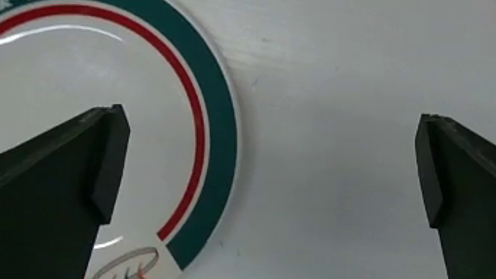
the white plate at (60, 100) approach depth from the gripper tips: 110 millimetres
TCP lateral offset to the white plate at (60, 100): Left by 130 millimetres
